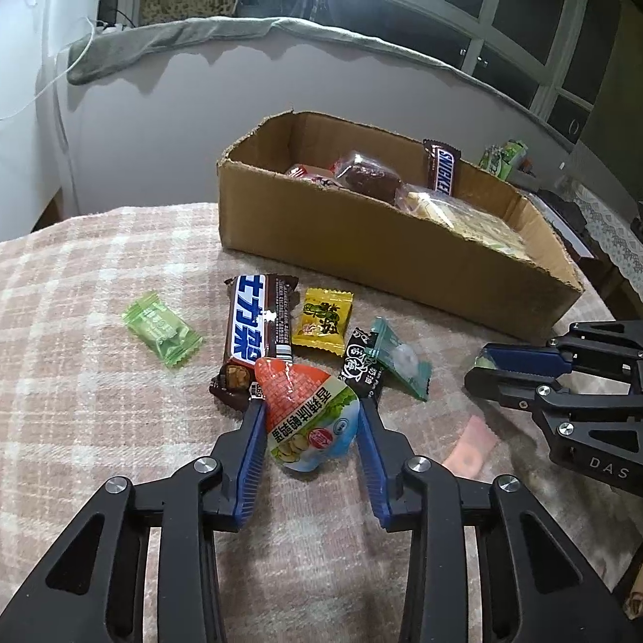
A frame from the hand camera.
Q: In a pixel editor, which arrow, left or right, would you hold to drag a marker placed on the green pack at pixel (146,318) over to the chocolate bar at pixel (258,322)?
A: Right.
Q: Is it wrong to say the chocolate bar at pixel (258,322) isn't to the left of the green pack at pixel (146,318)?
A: No.
